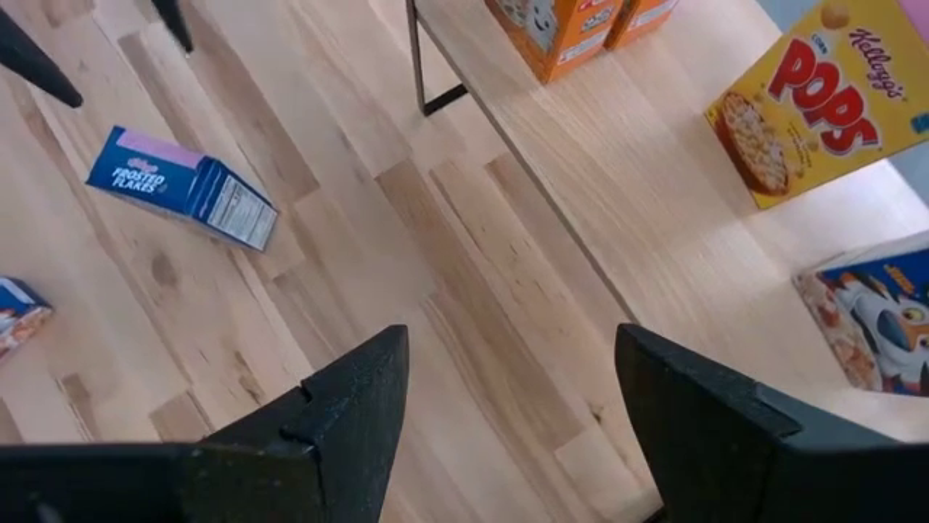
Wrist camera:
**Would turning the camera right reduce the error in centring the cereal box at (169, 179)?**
no

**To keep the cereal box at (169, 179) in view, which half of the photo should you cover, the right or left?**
right

